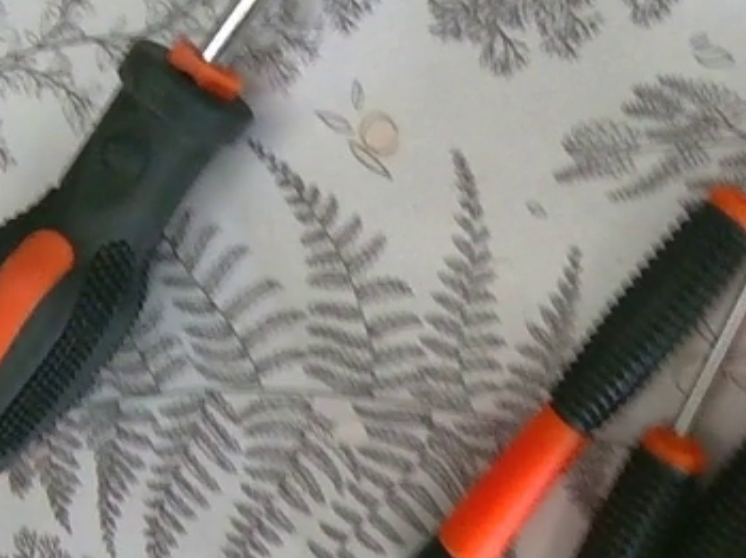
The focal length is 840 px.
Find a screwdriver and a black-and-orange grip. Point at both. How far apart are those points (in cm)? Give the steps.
Screwdriver: at (666, 297), depth ≈ 13.3 cm
Black-and-orange grip: at (655, 482), depth ≈ 13.5 cm
Offset in the image plane ≈ 3.0 cm
Depth offset = 13.5 - 13.3 = 0.2 cm
Straight-line distance = √(offset in the image plane² + depth offset²) = √(3.0² + 0.2²) = 3.0 cm
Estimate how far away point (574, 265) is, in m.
0.15
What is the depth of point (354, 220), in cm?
16.0
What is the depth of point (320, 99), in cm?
16.0
